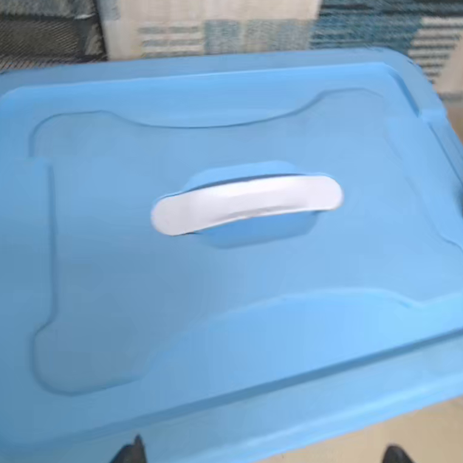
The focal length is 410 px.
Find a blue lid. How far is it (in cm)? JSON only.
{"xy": [239, 338], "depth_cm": 20.3}
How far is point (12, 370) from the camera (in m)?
0.183
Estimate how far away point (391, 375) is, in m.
0.205
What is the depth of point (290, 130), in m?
0.272
